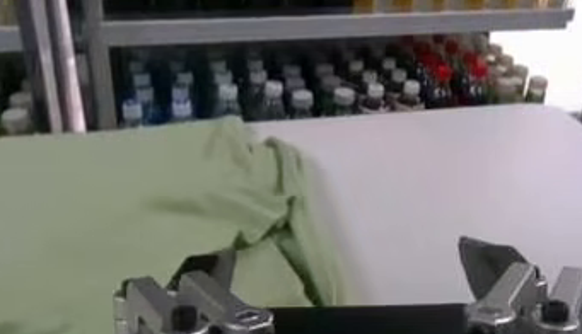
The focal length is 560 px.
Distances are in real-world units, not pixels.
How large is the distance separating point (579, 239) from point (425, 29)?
74.9 centimetres

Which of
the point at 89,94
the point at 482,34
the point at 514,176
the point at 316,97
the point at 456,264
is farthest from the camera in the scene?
the point at 482,34

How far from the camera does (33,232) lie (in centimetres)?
33.3

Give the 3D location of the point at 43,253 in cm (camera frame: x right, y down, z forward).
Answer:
(-13.4, 4.6, 31.9)

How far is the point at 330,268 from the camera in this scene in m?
0.30

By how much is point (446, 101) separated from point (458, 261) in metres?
0.83

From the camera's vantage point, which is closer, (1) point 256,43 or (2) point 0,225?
(2) point 0,225

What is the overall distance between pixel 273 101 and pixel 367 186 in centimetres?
66.4

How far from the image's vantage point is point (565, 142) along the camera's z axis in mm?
446

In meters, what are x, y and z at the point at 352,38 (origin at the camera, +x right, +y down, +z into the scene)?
(0.142, -0.295, 1.270)

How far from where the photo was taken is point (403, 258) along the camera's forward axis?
0.32 meters

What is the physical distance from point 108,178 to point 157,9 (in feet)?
2.06

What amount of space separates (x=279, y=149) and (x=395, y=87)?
0.76 meters

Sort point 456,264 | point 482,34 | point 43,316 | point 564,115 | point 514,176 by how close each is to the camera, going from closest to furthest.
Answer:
point 43,316 → point 456,264 → point 514,176 → point 564,115 → point 482,34

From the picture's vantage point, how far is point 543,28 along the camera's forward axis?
1080 mm

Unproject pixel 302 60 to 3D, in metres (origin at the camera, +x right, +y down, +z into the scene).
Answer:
(0.028, -0.236, 1.234)

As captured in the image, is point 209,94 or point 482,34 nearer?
point 209,94

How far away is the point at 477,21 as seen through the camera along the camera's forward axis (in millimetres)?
1031

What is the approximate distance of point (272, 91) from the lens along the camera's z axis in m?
1.02

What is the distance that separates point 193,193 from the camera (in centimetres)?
36.0

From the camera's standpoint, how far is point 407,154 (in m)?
0.42

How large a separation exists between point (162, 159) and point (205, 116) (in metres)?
0.65

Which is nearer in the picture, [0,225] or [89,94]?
[0,225]
